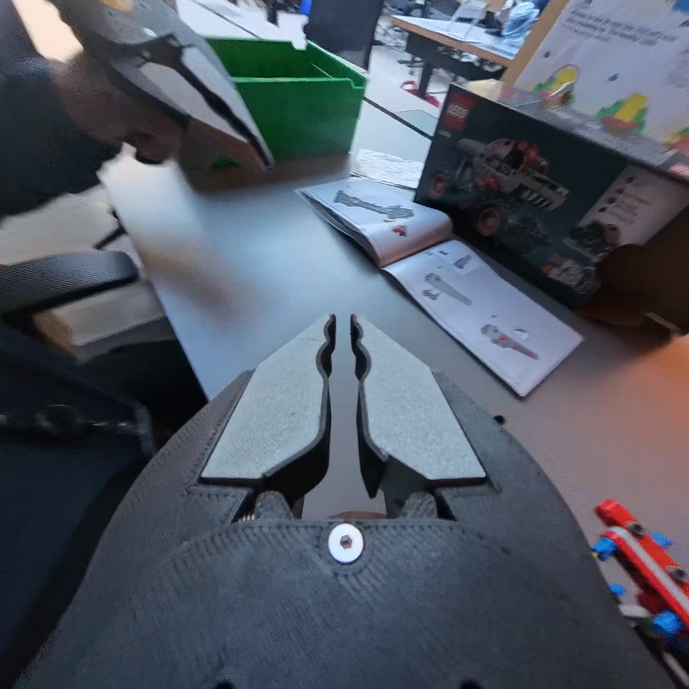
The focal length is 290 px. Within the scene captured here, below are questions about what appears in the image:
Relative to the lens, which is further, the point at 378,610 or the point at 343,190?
the point at 343,190

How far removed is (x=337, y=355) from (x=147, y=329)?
46.44 inches

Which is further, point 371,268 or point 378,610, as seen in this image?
point 371,268

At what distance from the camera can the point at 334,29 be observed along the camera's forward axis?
4.392 feet

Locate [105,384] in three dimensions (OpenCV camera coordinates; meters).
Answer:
(-0.252, 0.042, 0.306)

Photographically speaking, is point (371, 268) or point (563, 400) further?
point (371, 268)

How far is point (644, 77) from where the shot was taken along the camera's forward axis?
1.066 feet

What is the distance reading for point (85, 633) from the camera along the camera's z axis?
0.043m

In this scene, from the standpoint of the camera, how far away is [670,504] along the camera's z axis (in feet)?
0.712

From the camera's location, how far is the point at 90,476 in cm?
21.5

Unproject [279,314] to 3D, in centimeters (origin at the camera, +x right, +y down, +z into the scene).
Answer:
(-6.4, -3.0, 28.3)

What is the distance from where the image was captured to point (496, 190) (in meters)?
0.338

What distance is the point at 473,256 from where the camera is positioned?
0.367 meters

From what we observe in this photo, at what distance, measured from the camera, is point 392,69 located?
4.049 meters

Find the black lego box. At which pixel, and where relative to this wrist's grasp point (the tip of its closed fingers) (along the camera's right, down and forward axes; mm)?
(540, 209), offset (213, -132, 160)

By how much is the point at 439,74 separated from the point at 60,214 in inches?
169.69

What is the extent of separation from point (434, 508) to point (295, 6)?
4.371m

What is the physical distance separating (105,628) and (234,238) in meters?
0.356
